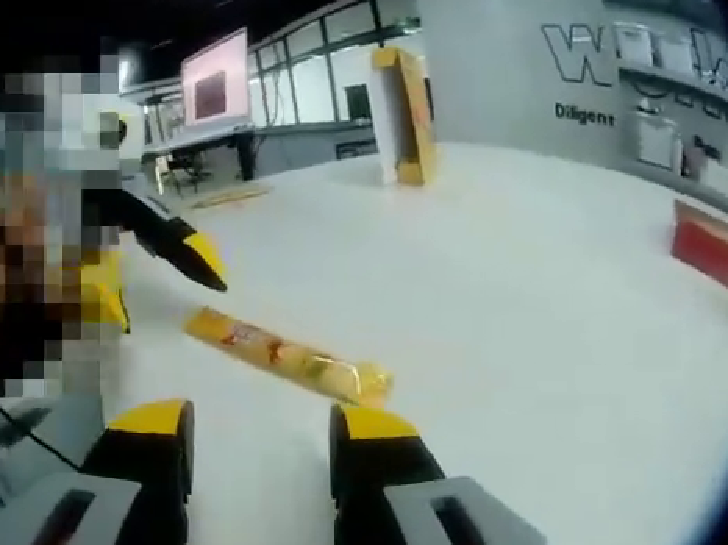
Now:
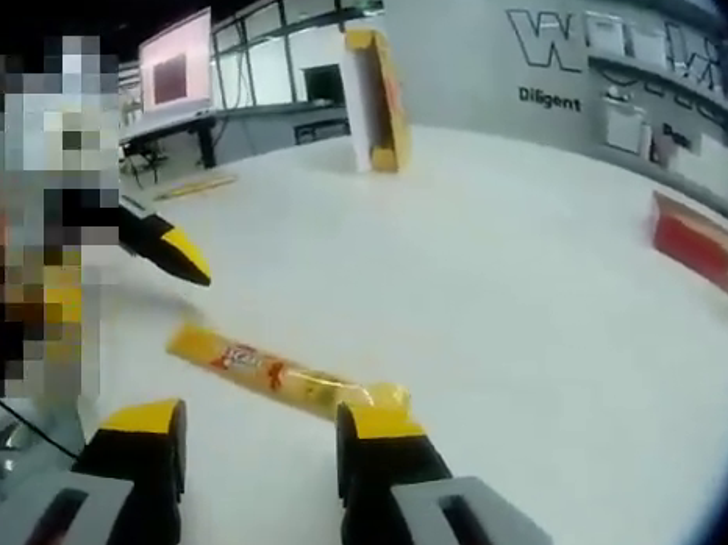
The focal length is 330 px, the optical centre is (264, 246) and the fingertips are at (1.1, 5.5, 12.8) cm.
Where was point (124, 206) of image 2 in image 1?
[148, 206]
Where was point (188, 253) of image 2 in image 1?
[206, 257]
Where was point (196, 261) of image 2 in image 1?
[213, 265]
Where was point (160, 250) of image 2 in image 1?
[180, 253]
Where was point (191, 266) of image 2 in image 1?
[208, 270]
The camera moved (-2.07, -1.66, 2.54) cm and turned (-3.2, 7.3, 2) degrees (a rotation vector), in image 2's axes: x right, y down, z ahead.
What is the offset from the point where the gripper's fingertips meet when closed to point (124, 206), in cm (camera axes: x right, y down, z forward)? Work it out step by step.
Same point in image 1: (148, 206)
Lens distortion: too large to triangulate
Depth ≈ 23.5 cm
Right of the camera ≈ -10.7 cm
Down from the camera ≈ -3.1 cm
From the fingertips = (right, down, depth) − fingertips = (-10.7, -3.1, 23.5) − (1.1, 5.5, 12.8) = (-11.8, -8.6, 10.7) cm
If I closed now, would that point be between the fingertips? no
